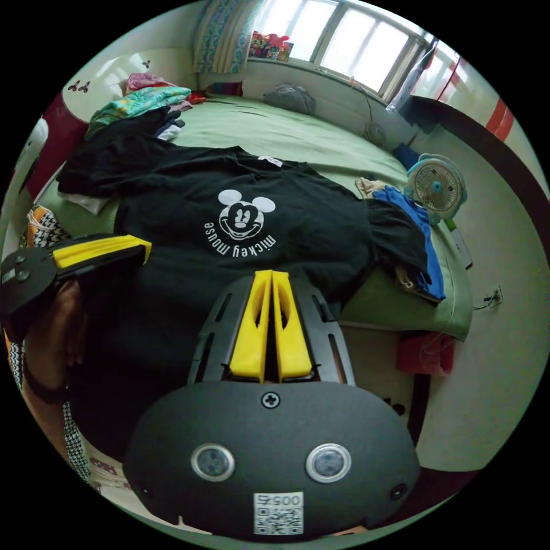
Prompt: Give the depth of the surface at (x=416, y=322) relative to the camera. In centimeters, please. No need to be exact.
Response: 33 centimeters

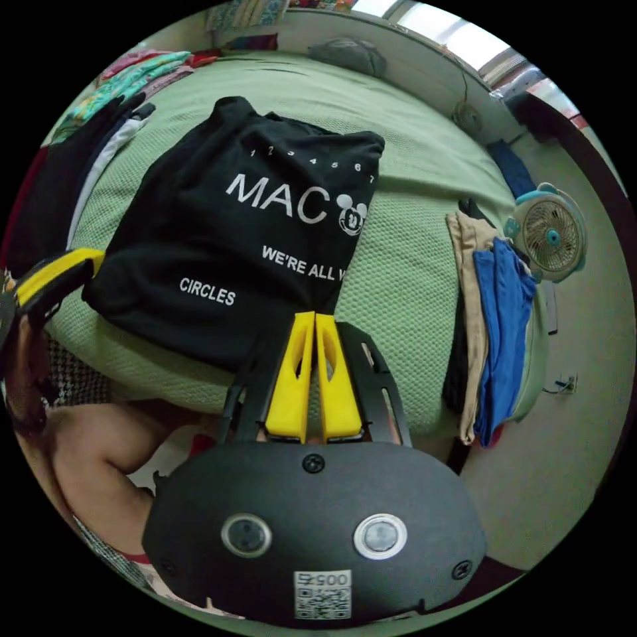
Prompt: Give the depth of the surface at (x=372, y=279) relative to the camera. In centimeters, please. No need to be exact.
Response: 20 centimeters

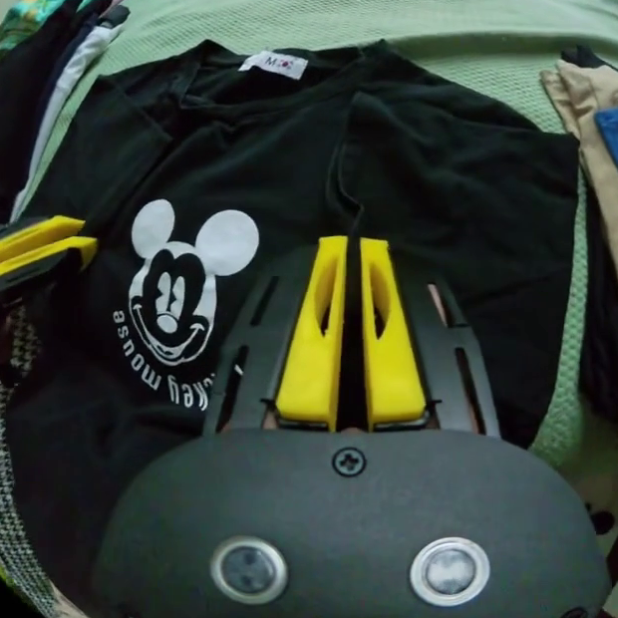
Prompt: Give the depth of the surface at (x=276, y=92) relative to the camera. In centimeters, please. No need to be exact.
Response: 19 centimeters

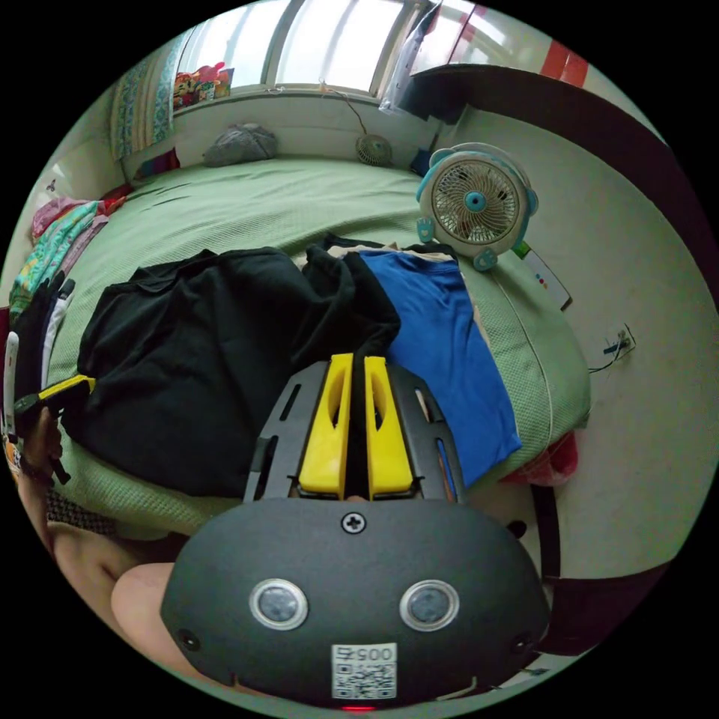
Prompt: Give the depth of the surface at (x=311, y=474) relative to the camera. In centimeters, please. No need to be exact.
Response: 6 centimeters

